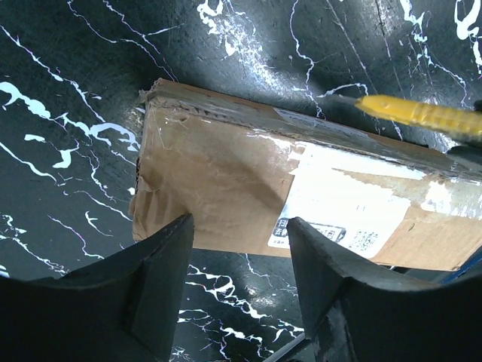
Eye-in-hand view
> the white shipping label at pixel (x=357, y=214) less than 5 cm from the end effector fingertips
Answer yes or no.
No.
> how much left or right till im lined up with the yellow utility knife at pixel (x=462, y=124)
8.6 cm right.
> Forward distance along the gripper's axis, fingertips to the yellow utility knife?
0.8 cm.
